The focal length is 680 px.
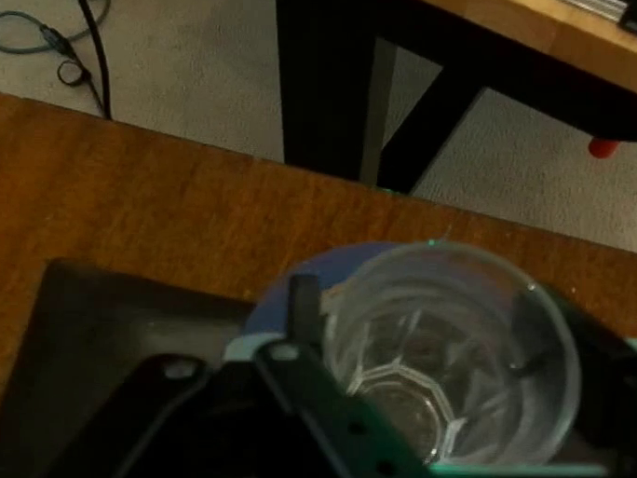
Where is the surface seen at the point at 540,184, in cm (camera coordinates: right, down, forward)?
(38.7, -9.5, 120.9)

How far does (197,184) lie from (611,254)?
191 mm

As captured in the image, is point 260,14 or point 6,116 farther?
point 260,14

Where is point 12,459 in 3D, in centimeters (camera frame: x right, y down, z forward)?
(-10.6, 7.7, 23.3)

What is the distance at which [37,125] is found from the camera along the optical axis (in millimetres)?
341

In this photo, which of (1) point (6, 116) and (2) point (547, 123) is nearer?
(1) point (6, 116)

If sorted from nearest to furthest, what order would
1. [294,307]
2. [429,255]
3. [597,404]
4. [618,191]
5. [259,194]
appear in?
[597,404] < [294,307] < [429,255] < [259,194] < [618,191]

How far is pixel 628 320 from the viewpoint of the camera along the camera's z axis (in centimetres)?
29.5

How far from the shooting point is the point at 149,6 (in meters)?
1.458

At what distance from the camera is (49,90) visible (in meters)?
1.342

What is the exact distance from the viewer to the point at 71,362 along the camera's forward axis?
0.254m

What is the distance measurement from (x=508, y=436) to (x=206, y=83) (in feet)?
4.150

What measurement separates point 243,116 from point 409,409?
1169 mm

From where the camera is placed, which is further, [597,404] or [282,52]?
[282,52]

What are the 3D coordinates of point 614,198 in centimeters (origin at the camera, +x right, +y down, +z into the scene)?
(50.6, -6.9, 119.3)

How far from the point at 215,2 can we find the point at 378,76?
960mm

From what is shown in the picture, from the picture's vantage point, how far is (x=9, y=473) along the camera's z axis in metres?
0.231

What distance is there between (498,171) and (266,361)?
1160 mm

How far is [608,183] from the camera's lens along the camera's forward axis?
3.968 ft

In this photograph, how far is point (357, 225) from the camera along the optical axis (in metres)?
0.315

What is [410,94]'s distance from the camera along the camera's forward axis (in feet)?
4.176

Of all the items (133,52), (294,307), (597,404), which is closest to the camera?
(597,404)

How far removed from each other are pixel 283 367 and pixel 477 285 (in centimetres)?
8.2
